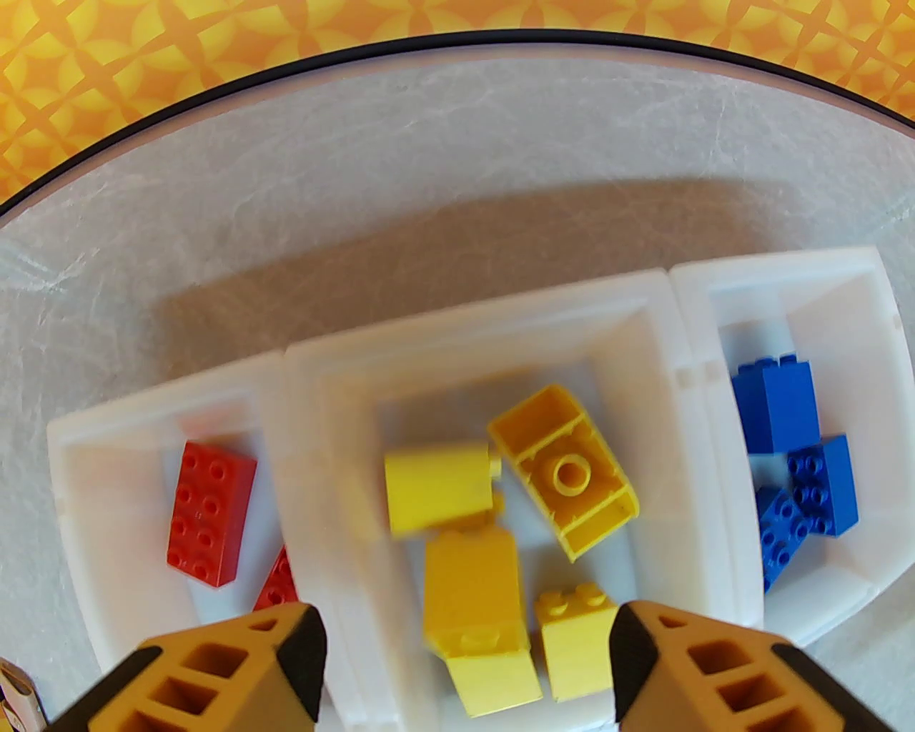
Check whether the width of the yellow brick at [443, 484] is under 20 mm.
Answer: No.
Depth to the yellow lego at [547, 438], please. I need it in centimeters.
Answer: Roughly 16.5 cm.
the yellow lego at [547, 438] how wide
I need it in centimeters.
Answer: Roughly 3.2 cm.
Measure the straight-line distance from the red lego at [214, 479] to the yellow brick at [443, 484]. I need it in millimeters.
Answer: Roughly 102 mm.
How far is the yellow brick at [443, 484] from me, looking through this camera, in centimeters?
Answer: Roughly 17.3 cm.
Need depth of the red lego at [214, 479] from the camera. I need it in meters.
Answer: Roughly 0.188 m.
